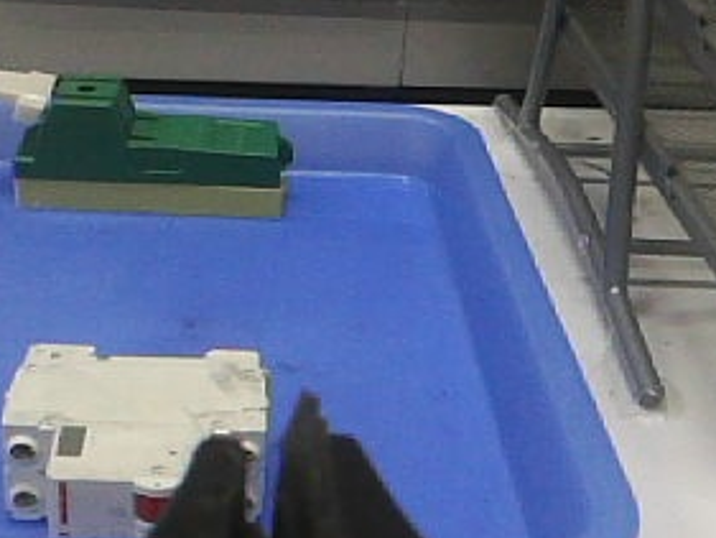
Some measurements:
Prompt: Which is farther away in this picture, the spot at pixel x=243, y=513 or the spot at pixel x=21, y=521?
Response: the spot at pixel x=21, y=521

Prompt: Q: distance between the spot at pixel x=169, y=149 and the spot at pixel x=564, y=184?
Response: about 17.6 centimetres

Prompt: Which one is less deep in the scene, the spot at pixel x=661, y=159 or the spot at pixel x=309, y=475?
Response: the spot at pixel x=309, y=475

Prompt: From where the camera is, is the spot at pixel x=169, y=149 the more distant one compared to the spot at pixel x=210, y=432? True or false?
Response: true

Prompt: Give me the depth of the spot at pixel x=564, y=184.
Response: about 56.3 centimetres

Prompt: what is distance between the spot at pixel x=21, y=521 and the spot at pixel x=210, y=432
Response: about 6.4 centimetres

